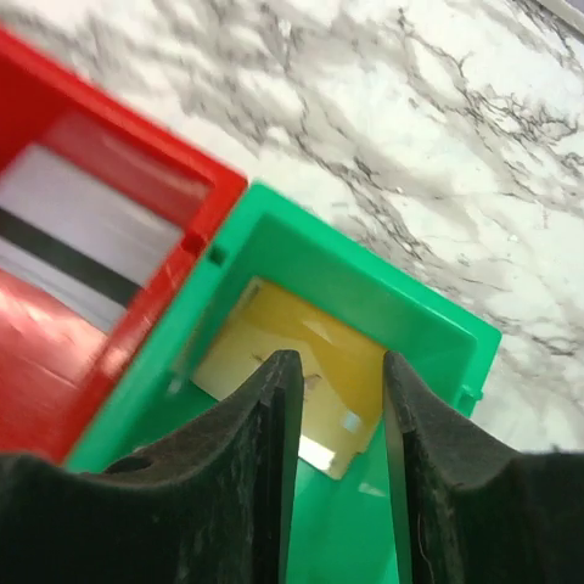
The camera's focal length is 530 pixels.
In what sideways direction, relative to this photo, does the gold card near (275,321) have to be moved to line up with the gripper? Right
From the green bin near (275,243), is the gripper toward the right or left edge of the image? Right
